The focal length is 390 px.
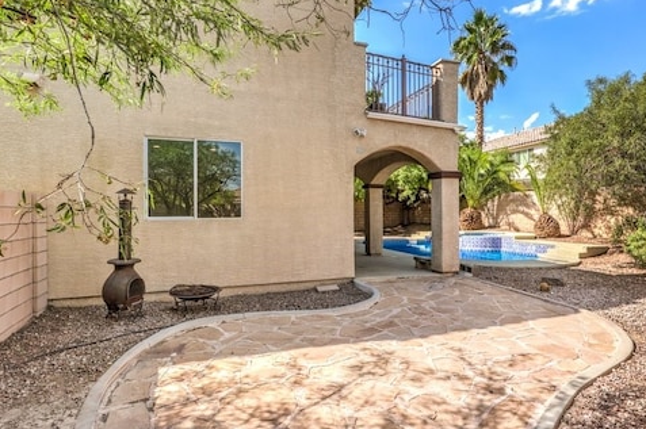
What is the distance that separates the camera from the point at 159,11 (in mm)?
3673

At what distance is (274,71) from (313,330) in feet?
19.7

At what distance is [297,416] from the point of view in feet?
12.9

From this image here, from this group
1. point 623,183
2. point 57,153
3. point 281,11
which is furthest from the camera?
point 623,183

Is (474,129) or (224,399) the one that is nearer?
(224,399)

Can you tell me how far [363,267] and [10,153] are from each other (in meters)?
8.98

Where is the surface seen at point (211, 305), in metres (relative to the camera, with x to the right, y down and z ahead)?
(-2.29, 1.89, 8.33)

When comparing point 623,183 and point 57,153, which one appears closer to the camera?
point 57,153

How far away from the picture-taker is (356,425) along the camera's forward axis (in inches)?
147

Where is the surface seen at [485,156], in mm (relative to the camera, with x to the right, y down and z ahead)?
(10421, -3712, 24705)

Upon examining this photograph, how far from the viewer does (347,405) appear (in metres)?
4.13

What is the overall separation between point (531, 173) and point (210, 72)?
61.0 feet

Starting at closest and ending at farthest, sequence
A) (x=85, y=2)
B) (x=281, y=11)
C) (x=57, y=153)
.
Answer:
1. (x=85, y=2)
2. (x=57, y=153)
3. (x=281, y=11)

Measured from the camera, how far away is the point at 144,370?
5189mm

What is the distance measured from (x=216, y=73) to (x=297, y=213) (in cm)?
356

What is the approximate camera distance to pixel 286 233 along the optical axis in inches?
372

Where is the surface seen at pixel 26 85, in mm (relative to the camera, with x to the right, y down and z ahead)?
(-4582, -1992, 6438)

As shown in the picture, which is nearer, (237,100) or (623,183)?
(237,100)

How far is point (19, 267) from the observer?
678 centimetres

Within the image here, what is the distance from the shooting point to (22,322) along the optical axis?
6.78 meters

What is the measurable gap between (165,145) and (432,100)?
7.13 meters

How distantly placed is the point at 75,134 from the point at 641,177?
48.0 ft

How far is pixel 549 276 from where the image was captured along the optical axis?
11.4 metres
